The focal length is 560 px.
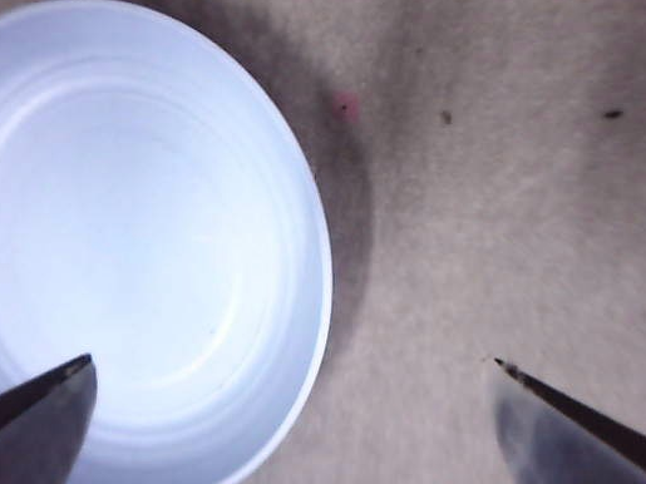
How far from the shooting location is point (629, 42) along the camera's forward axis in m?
0.193

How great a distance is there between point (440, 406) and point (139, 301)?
0.134 metres

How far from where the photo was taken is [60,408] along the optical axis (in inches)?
4.21

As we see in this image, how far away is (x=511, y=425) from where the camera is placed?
122mm

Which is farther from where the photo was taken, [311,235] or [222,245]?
[222,245]

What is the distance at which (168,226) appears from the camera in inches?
9.33

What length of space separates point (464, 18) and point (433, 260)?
86 millimetres

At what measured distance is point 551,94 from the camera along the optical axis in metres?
0.199

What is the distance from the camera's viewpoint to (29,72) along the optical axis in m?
0.243

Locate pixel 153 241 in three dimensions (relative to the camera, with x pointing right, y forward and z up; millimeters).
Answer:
(-72, 239, 0)

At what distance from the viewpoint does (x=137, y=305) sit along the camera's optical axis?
245 mm

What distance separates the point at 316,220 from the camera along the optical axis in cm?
19.8

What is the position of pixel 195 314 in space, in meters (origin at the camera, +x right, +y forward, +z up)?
(-0.055, 0.239, -0.031)

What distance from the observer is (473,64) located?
204mm

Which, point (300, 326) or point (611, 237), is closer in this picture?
point (611, 237)

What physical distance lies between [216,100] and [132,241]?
0.071 metres

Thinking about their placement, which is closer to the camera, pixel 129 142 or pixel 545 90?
pixel 545 90

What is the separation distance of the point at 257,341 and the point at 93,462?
0.098 m

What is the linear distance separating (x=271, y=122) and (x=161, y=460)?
0.520 feet

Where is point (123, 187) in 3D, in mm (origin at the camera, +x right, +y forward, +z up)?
(-85, 240, 23)

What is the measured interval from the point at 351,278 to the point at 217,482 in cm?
9.6
